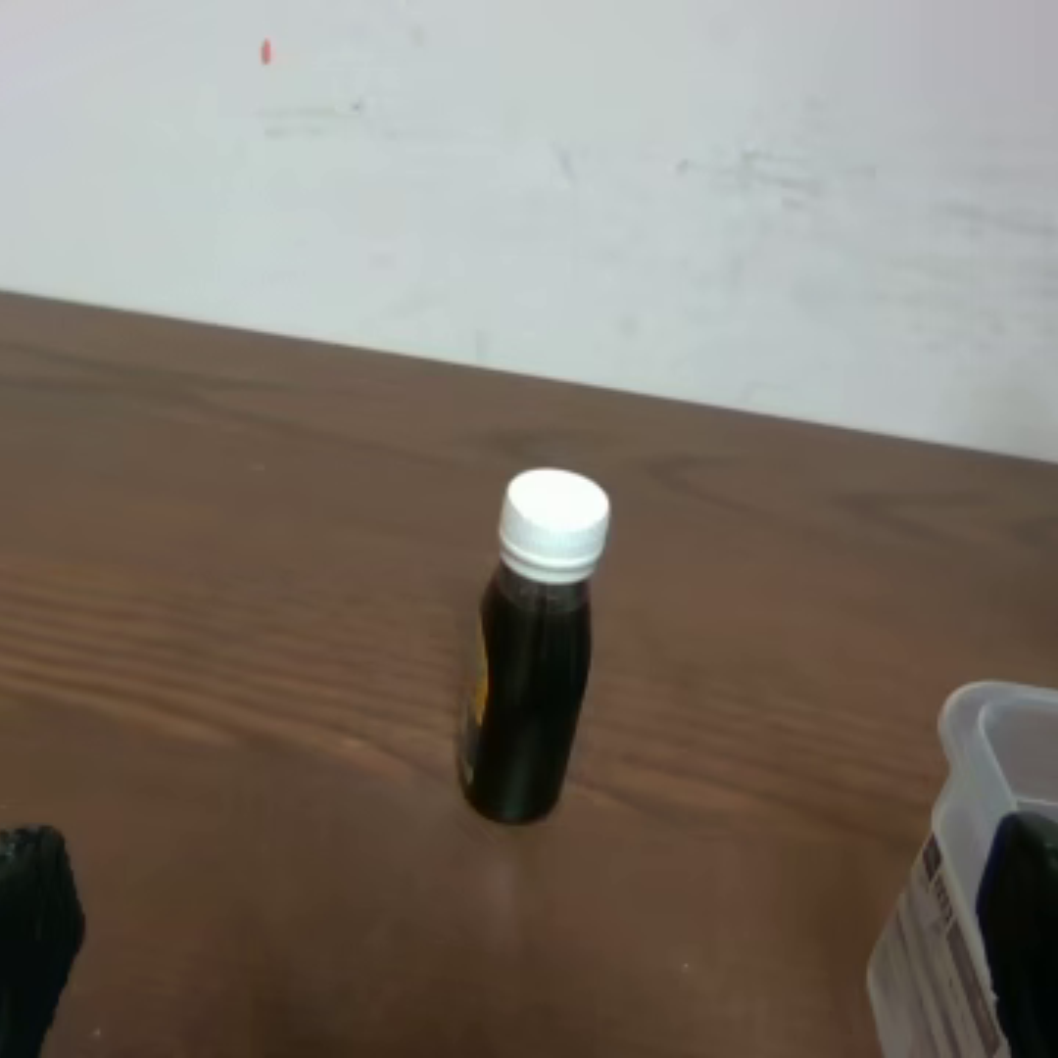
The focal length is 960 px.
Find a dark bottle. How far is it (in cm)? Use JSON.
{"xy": [553, 515], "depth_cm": 25.9}
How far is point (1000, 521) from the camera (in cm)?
53.8
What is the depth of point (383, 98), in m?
0.543
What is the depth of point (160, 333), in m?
0.605
